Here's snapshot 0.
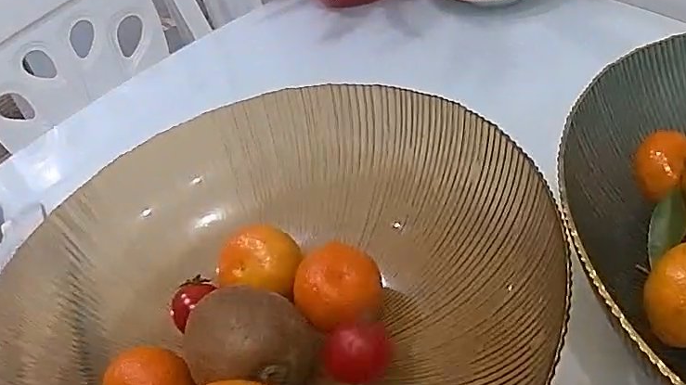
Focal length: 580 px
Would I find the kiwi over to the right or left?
Left
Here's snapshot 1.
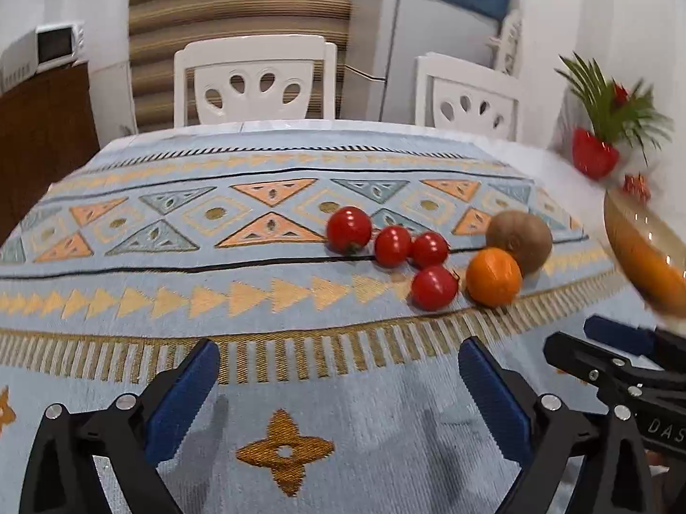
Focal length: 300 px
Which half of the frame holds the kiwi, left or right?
Right
